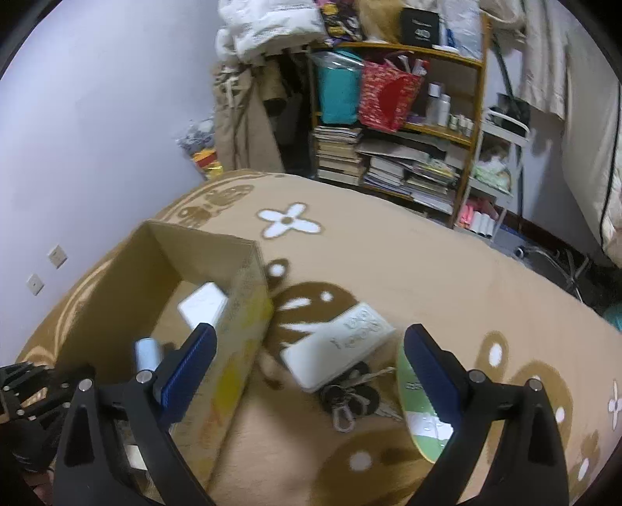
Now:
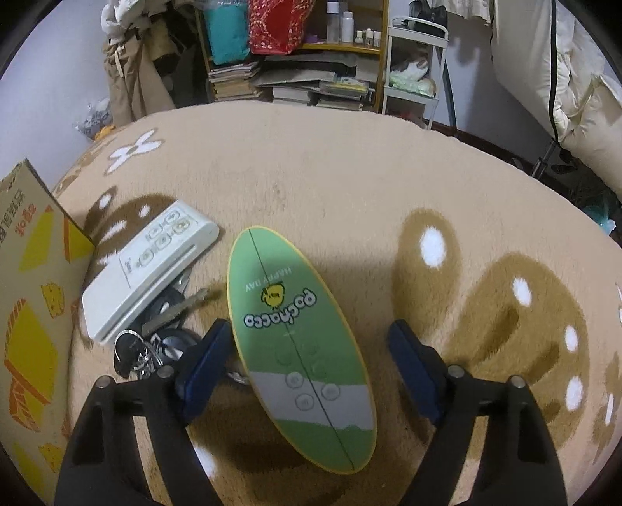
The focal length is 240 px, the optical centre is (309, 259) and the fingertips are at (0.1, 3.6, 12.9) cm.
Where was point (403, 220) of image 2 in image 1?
[484, 338]
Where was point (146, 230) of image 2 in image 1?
[343, 319]
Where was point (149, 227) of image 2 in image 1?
[345, 318]
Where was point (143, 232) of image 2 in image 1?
[340, 320]
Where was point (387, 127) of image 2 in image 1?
[484, 257]
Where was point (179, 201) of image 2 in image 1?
[365, 304]
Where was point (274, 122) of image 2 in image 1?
[413, 238]
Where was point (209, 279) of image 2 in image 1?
[385, 359]
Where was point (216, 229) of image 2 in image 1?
[393, 330]
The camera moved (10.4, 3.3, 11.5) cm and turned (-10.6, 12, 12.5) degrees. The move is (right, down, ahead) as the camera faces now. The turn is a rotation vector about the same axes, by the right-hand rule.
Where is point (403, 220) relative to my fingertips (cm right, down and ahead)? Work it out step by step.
Same point in image 1: (484, 338)
Lens distortion: too large to triangulate
Depth ≈ 15.4 cm
Right of the camera ≈ 6.5 cm
Down from the camera ≈ -2.6 cm
Offset = (right, down, depth) − fingertips = (6.5, -2.6, 15.4) − (0.1, 3.6, 12.9) = (6.4, -6.2, 2.5) cm
If I closed now, would that point be between the fingertips? no
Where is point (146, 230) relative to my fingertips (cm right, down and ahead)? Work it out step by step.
Same point in image 1: (343, 319)
Lens distortion: too large to triangulate
Depth ≈ 13.6 cm
Right of the camera ≈ -11.1 cm
Down from the camera ≈ -2.0 cm
Offset = (right, down, depth) − fingertips = (-11.1, -2.0, 13.6) − (0.1, 3.6, 12.9) = (-11.2, -5.6, 0.7) cm
If I closed now, would that point be between the fingertips? no
